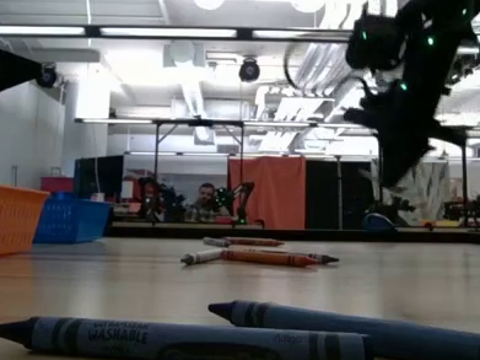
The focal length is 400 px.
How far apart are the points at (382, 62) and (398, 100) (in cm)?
5.7
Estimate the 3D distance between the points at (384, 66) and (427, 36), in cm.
6.4
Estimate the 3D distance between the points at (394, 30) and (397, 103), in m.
0.095
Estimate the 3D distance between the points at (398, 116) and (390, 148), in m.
0.047
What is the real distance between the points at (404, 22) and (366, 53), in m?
0.058
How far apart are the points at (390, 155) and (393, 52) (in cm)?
13.6
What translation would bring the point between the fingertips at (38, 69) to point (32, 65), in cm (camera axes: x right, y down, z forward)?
-0.3, -0.2, -0.6
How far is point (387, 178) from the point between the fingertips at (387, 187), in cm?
1.5
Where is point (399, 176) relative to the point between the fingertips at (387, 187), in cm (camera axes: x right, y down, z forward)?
1.0, -1.5, -1.7
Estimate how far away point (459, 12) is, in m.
0.487
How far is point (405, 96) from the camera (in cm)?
51.4
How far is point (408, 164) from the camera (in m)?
0.540
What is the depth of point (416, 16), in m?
0.499
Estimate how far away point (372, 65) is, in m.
0.552
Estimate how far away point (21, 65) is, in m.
0.410
